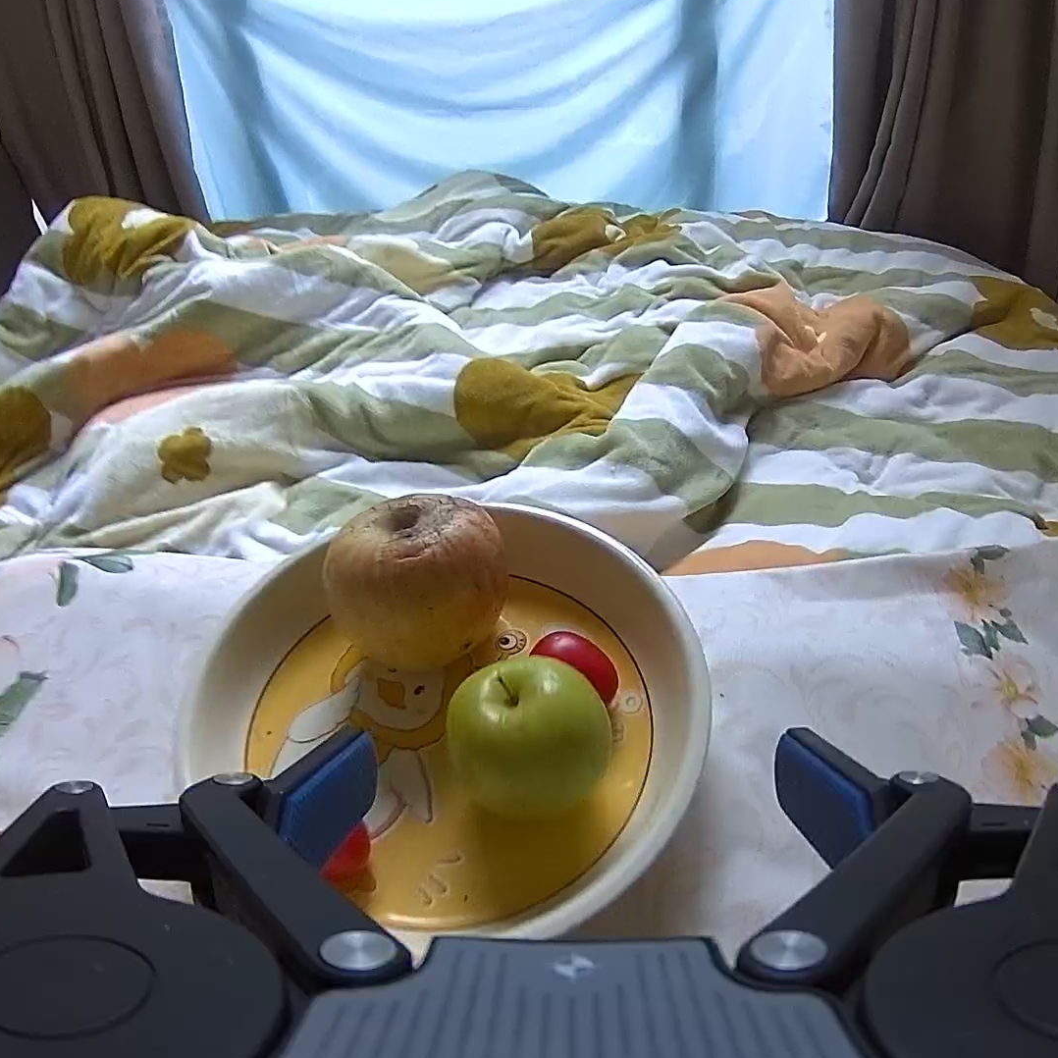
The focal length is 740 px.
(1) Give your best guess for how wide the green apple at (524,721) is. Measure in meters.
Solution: 0.052 m
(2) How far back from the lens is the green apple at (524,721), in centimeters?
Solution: 21.8 cm
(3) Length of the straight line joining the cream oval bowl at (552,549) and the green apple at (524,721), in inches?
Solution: 4.2 in
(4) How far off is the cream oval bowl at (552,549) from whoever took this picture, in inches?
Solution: 12.2 in
